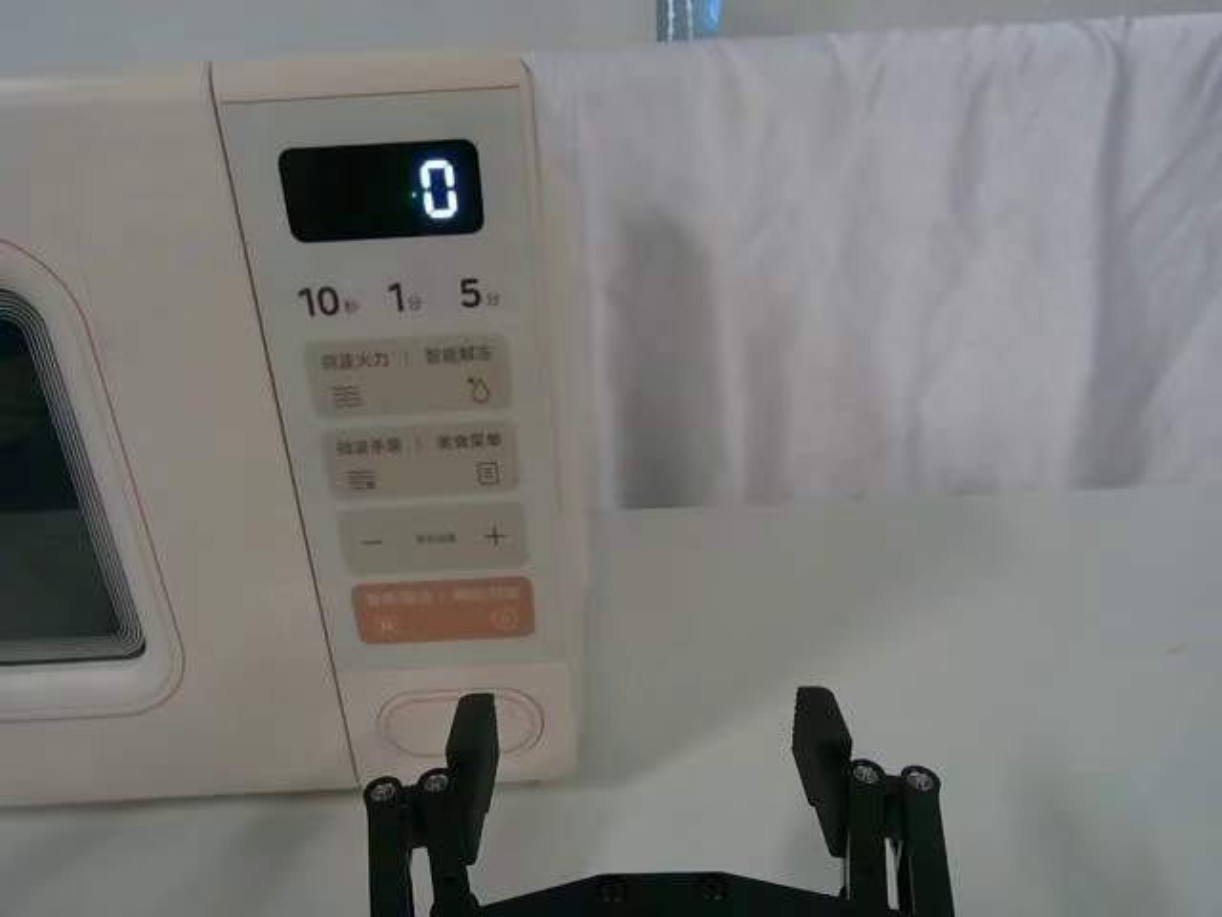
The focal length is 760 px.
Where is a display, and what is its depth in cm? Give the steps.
Location: (379, 190)
Edge pixels: (285, 196), (479, 185)
Size in the image = sqrt((479 - 285)^2 + (196 - 185)^2) = 194 px
Real size ≈ 5.2 cm
Distance from the camera = focal length * real size / size in the image = 760 * 5.2 / 194 = 20.4 cm
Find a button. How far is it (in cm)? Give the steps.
Location: (413, 539)
Edge pixels: (341, 543), (524, 534)
Size in the image = sqrt((524 - 341)^2 + (543 - 534)^2) = 183 px
Real size ≈ 5.8 cm
Distance from the camera = focal length * real size / size in the image = 760 * 5.8 / 183 = 24.1 cm
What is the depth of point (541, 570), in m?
0.244
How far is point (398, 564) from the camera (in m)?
0.240
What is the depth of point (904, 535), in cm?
46.4
